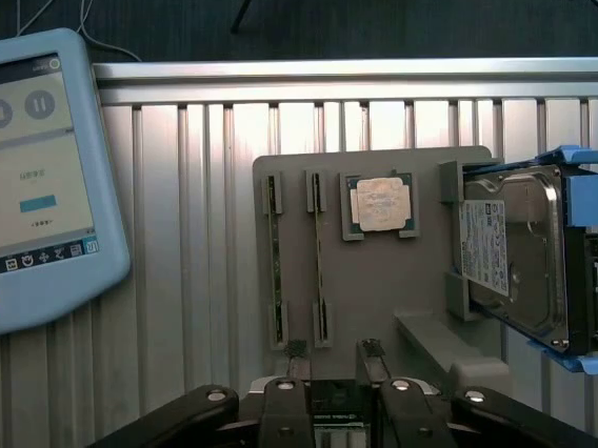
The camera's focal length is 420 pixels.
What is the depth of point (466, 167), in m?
0.323
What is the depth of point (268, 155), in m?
0.362
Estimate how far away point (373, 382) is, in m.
0.105
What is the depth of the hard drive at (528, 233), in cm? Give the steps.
True size ≈ 10.0 cm
Endpoints: (525, 167), (535, 339)
Size in the image = √((535 − 525)² + (339 − 167)²) = 172 px
Distance = focal length × true size ÷ size in the image = 420 × 10.0 ÷ 172 = 24.4 cm
